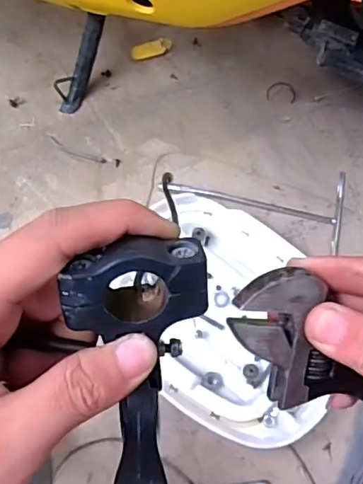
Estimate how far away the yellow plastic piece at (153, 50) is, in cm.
90.5
